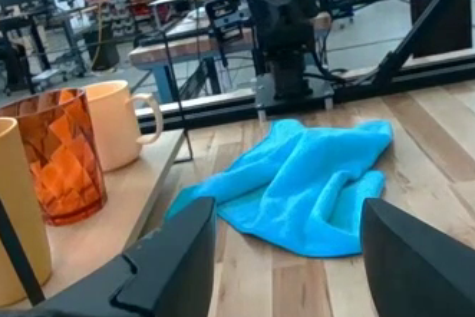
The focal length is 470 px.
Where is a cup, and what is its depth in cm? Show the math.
Location: (115, 126)
Edges: (118, 80), (134, 159)
Apparent size = √((134 − 118)² + (159 − 80)²) = 81 px
Physical size ≈ 9.5 cm
Distance = focal length × physical size ÷ apparent size = 470 × 9.5 ÷ 81 = 55.1 cm
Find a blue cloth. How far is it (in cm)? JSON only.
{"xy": [290, 192], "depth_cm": 47.7}
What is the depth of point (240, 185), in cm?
52.0
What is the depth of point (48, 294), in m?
0.343
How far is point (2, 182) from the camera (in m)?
0.305
